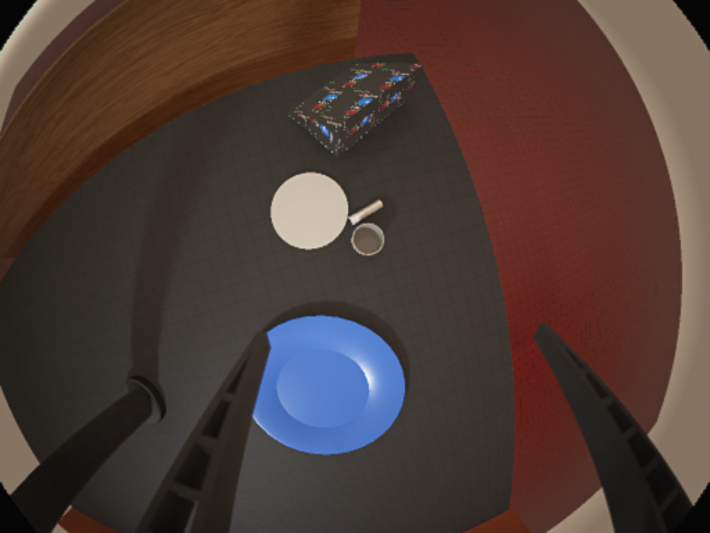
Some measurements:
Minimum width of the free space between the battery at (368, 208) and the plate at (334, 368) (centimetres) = 11.4
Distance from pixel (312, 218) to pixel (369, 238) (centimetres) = 7.4
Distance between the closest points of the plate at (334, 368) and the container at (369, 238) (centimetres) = 8.1
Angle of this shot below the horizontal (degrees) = 85
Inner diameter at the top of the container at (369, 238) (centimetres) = 3.4
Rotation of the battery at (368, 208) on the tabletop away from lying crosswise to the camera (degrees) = 32
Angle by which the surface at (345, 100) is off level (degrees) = 41
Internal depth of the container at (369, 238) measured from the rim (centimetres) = 2.4
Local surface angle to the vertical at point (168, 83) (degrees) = 0
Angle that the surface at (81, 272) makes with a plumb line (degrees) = 90
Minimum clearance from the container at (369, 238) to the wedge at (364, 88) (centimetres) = 9.6
